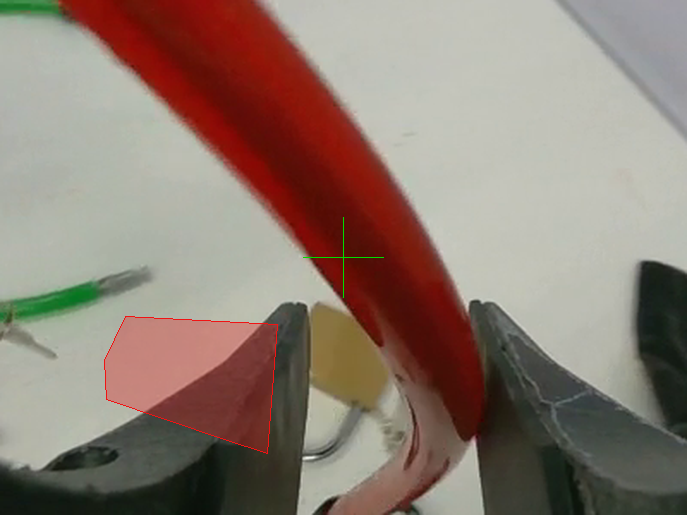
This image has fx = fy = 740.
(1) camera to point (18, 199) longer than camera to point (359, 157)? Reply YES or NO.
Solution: YES.
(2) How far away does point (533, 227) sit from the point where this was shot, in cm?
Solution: 57.5 centimeters.
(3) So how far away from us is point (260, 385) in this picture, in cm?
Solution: 9.9 centimeters.
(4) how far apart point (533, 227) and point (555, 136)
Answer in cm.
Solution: 10.6 centimeters.
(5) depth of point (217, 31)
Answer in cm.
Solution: 6.6 centimeters.
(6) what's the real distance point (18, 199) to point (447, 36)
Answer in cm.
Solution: 39.3 centimeters.
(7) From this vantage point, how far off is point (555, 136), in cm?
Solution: 63.2 centimeters.
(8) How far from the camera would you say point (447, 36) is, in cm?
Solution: 68.2 centimeters.
